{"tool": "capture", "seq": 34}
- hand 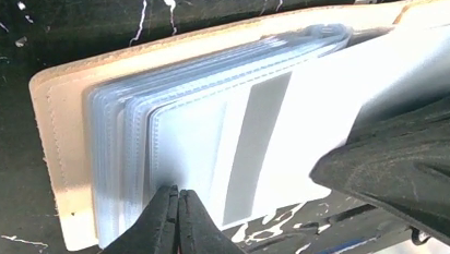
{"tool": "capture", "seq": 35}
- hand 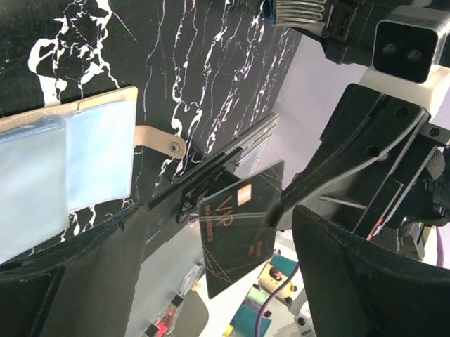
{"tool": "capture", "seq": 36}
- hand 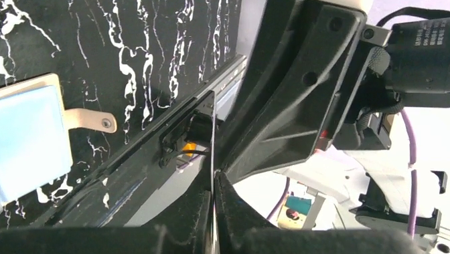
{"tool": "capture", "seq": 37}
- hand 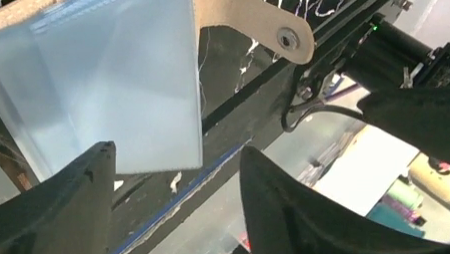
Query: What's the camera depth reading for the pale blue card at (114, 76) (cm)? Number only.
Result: 15.3
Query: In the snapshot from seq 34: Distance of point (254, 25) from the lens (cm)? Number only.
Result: 12.0
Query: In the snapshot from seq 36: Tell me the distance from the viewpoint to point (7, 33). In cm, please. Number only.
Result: 21.2
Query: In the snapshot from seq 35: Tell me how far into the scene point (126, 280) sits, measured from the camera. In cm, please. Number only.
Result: 11.4
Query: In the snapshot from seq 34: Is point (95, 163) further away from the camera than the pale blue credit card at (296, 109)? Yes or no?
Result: no
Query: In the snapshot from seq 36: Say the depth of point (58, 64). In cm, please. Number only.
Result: 26.1
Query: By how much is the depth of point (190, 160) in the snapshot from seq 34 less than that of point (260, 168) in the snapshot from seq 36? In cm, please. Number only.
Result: 4.7
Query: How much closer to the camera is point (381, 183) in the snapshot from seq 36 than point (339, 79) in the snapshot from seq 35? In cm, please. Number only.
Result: 25.1
